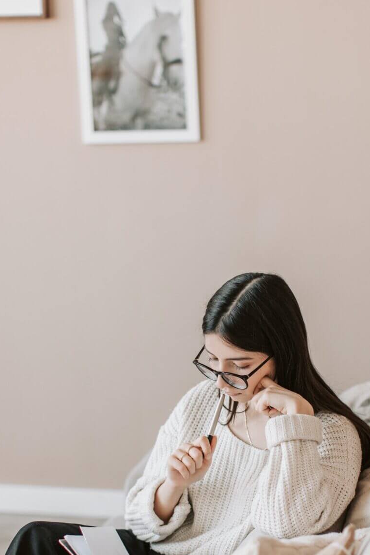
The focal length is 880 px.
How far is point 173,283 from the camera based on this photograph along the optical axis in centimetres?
280

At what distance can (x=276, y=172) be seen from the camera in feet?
8.82

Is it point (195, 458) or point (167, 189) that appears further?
point (167, 189)

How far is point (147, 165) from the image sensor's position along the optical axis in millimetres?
2779

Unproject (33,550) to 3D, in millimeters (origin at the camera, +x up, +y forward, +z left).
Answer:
(-474, 1512, 264)

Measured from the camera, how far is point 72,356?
2.90 metres

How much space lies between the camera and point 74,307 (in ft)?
9.44

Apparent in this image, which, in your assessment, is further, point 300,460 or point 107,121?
point 107,121

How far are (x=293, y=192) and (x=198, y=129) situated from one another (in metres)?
0.34

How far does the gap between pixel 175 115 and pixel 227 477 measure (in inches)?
54.1

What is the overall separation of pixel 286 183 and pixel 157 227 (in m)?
0.43

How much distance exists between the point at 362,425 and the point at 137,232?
131 centimetres

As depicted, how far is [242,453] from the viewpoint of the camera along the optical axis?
1682mm

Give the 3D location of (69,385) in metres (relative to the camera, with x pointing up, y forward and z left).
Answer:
(-0.36, 2.92, 0.38)

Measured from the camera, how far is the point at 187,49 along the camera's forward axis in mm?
2690

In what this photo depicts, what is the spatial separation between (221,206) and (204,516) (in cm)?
128

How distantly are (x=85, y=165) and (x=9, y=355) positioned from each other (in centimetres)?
68

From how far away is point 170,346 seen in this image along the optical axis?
9.28 ft

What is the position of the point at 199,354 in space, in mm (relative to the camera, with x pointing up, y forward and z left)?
(-130, 1486, -24)

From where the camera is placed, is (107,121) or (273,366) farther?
(107,121)

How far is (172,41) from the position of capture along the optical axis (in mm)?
2699
